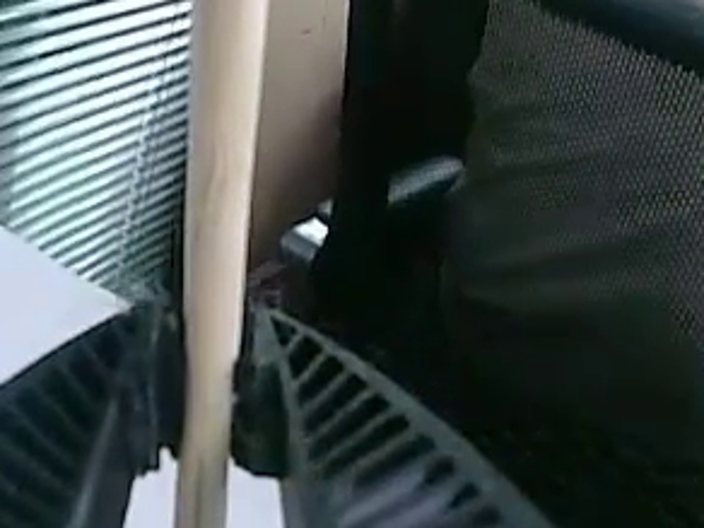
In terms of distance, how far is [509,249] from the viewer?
0.688m

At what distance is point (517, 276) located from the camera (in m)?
0.690

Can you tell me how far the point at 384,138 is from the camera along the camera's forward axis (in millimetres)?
691

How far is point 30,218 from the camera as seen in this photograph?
105.1cm

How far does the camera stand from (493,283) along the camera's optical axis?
2.320ft

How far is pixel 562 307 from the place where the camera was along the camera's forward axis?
0.668 m

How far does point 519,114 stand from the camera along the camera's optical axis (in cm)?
64.4

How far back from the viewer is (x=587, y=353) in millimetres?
668

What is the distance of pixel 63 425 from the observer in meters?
0.105

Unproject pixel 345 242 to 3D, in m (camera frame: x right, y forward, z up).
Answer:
(-0.004, 0.730, 0.014)
